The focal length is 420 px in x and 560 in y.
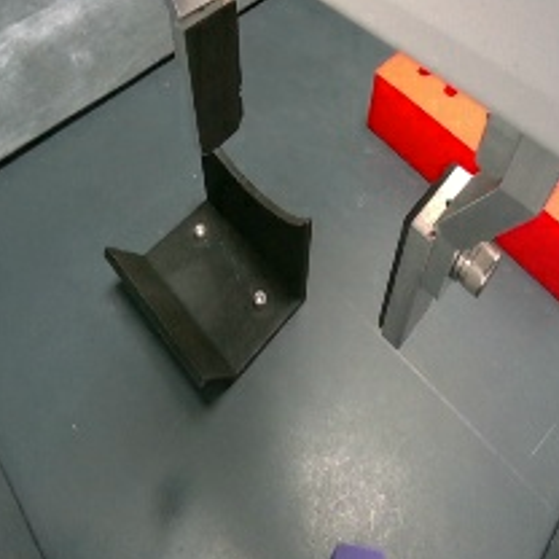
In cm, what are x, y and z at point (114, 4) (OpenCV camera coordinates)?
(-18.1, -22.6, 46.0)

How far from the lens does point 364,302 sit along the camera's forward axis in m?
0.348

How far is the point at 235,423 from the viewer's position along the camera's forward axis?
0.300 metres

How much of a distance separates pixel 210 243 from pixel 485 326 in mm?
234

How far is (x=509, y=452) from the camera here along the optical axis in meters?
0.293

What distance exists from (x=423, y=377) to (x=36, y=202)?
1.189 feet

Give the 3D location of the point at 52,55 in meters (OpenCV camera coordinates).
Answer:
(-0.235, -0.174, 0.434)

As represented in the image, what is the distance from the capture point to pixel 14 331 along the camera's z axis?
0.330 metres

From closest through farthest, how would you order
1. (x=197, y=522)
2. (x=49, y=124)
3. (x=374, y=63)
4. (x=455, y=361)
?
(x=197, y=522), (x=455, y=361), (x=49, y=124), (x=374, y=63)

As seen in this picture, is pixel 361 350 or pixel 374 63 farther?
pixel 374 63

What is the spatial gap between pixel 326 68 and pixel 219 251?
0.782 feet

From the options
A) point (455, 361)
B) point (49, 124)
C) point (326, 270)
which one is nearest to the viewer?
point (455, 361)

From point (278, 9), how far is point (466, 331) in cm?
39.6

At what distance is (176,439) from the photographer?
0.963ft

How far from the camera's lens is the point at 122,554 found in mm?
260

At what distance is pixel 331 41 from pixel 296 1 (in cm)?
8.3

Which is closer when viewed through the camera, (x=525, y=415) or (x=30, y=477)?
(x=30, y=477)

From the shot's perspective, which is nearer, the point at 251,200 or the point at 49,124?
the point at 251,200

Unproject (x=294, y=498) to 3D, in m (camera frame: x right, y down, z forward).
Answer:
(0.010, 0.110, 0.277)

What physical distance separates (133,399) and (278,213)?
5.83 inches

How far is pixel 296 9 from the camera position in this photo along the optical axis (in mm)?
552

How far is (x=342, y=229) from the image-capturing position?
0.382m

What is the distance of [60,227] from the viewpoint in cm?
37.9
